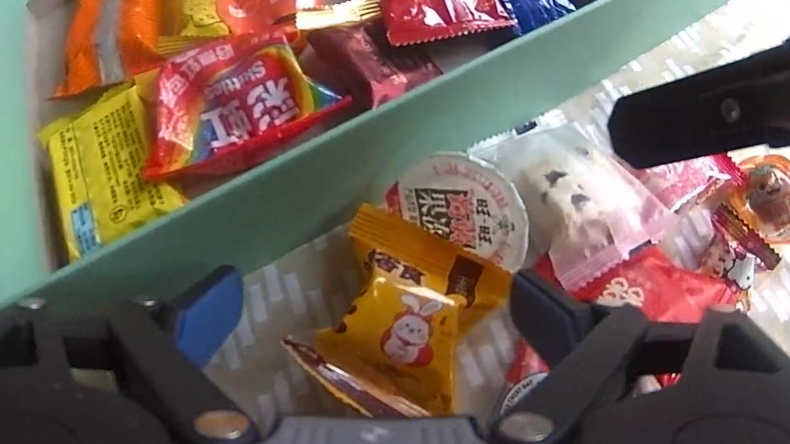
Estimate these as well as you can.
Query: In top-left-origin pixel coordinates, is the y of the yellow rabbit-print candy at x=408, y=316 minus the y of the white chocolate-chip cake negative or positive?
Result: Positive
Query: Which half of a non-mirrored copy of this photo contains the part of the mint-green box at x=18, y=120, right or left?
Result: Left
Query: Would a small pan to the left move the white chocolate-chip cake closer to the edge of the picture?
Result: Yes
Query: For someone facing the lens head-on, which arm, right or left, would have to reach across their body to touch the white chocolate-chip cake?
Result: Right
